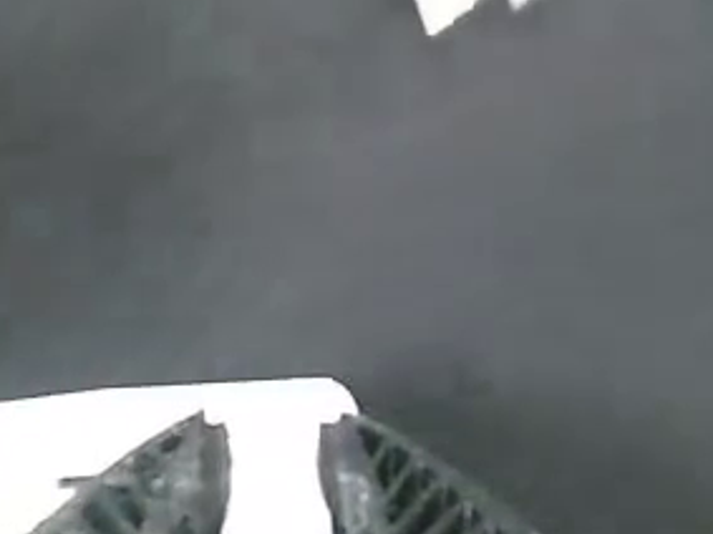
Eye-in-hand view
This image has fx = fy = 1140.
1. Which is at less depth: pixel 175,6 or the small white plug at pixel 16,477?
The small white plug at pixel 16,477
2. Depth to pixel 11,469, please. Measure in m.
0.143 metres
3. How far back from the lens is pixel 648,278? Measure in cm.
16.9 centimetres
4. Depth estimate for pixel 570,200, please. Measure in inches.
6.7 inches
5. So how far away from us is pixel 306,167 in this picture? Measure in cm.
16.9 centimetres
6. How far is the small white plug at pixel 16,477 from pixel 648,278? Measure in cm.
9.3 centimetres
